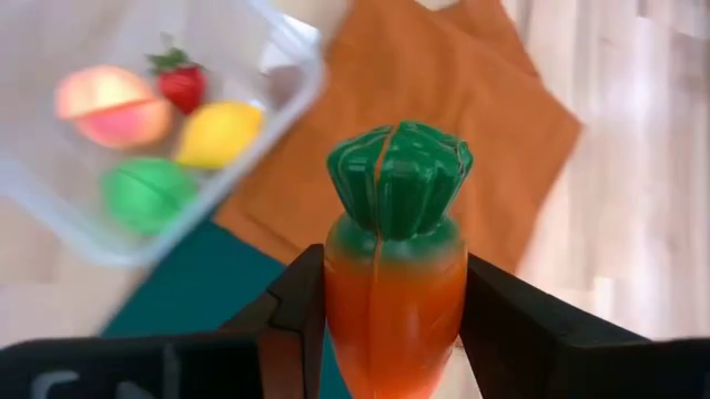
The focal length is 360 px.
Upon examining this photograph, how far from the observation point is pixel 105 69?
8.28 inches

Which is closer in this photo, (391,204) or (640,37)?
(391,204)

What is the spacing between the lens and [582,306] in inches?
12.31

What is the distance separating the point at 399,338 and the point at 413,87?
23.5cm

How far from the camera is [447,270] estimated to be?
0.270 feet

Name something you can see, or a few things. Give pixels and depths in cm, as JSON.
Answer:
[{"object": "strawberry", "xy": [181, 81], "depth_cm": 23.4}, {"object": "yellow fruit", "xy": [220, 132], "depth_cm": 22.6}, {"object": "green ball", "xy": [145, 193], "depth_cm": 20.5}, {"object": "toy carrot", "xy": [395, 276], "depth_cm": 8.1}]

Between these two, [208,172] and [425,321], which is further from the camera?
[208,172]

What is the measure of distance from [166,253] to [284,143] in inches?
4.31

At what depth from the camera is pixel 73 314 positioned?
0.23 m

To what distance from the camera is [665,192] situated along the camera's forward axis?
349 millimetres

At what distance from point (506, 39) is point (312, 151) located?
8.13 inches

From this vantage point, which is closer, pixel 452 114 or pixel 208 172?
pixel 208 172

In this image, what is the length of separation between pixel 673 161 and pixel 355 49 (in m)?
0.34

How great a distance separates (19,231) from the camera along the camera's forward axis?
0.23 meters

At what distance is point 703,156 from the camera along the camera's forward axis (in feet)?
1.20

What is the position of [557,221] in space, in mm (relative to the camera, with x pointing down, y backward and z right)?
(17, -319, 182)

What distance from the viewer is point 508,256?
0.980ft

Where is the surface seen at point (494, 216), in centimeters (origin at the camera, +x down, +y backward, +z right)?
(1.2, -29.8, 11.8)
